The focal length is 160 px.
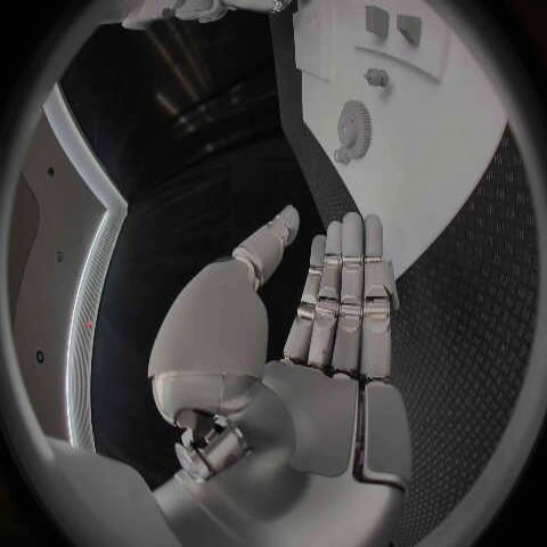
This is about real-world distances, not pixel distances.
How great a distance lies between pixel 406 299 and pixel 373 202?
10.7cm

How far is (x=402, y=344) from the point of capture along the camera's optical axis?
15.6 centimetres

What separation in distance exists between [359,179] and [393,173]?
0.237 feet

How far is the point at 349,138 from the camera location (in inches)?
5.88

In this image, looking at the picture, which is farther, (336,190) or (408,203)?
(336,190)

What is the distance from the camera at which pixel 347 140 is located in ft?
0.507

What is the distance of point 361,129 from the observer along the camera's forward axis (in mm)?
129

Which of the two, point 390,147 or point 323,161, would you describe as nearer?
point 390,147

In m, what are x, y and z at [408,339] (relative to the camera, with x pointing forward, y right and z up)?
(0.144, 0.167, -0.065)

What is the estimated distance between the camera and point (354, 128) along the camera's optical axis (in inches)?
5.35

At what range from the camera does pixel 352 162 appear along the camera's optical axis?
0.620 feet

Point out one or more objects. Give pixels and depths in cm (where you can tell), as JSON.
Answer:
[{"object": "board", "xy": [456, 137]}, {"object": "gear", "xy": [350, 127], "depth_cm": 14.0}]

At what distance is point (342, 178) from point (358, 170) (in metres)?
0.060

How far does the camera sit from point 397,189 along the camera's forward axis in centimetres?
12.1

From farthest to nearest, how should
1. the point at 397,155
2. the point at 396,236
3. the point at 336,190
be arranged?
1. the point at 336,190
2. the point at 396,236
3. the point at 397,155

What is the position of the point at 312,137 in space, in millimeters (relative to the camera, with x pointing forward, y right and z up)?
(313, 91, 268)

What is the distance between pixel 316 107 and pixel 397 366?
1.313 ft

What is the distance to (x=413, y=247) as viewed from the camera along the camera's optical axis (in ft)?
0.389
